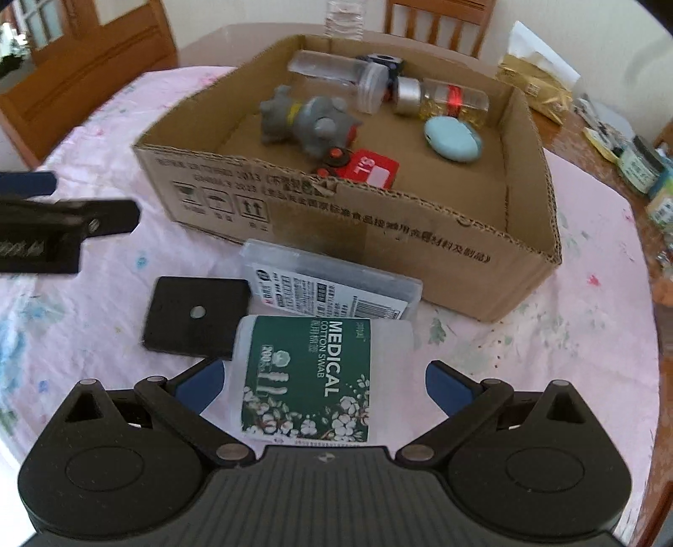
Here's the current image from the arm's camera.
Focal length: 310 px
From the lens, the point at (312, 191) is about 14.2 cm away.
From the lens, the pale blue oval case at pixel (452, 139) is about 22.9 cm away.
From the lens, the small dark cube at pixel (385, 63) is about 25.1 cm away.
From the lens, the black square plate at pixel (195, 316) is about 17.9 cm away.
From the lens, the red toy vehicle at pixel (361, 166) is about 19.0 cm away.
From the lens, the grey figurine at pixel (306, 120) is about 20.0 cm away.
